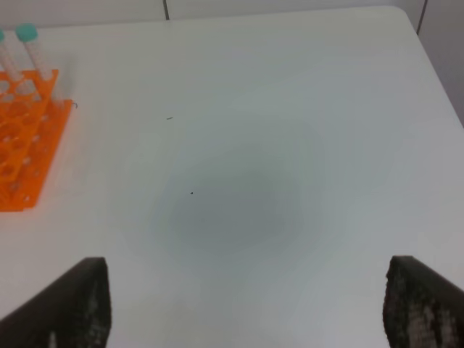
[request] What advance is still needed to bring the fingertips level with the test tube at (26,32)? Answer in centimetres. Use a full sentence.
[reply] Looking down the gripper's axis, the fingertips are behind the test tube at (26,32) by 38.6cm.
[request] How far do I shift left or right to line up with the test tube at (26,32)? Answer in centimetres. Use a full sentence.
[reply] With respect to the gripper tips, the lateral displacement of the test tube at (26,32) is 21.6cm left.
